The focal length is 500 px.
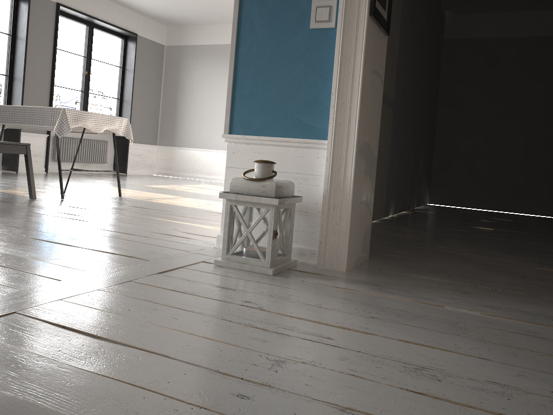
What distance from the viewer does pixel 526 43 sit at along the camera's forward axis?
7.26 metres

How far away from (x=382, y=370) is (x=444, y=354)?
0.24m

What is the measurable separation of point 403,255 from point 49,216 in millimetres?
2256

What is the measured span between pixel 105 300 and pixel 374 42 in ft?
5.45

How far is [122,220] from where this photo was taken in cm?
338

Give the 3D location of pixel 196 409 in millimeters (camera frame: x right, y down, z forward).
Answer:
(-151, 379, 978)

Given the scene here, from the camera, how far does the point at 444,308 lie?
185 centimetres

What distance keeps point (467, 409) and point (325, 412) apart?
31 cm

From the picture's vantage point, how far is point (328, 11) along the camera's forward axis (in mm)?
2298

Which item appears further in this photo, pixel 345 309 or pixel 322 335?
pixel 345 309

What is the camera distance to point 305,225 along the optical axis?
2.42 metres

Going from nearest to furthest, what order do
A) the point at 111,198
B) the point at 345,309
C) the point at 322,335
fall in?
the point at 322,335, the point at 345,309, the point at 111,198

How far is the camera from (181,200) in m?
5.07

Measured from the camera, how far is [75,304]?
1537 millimetres

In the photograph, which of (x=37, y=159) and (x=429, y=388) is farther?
(x=37, y=159)

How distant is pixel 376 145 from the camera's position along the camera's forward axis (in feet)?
8.55

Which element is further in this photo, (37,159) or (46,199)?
(37,159)

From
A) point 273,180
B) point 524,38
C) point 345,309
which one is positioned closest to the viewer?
point 345,309

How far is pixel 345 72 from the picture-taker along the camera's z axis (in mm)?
2261

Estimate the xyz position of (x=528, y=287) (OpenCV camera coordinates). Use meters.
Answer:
(1.14, 0.36, 2.30)

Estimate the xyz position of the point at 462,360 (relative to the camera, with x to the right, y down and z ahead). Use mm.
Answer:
(487, 399, 1342)

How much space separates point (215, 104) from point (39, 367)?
8764mm

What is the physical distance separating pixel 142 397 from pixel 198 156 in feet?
29.3
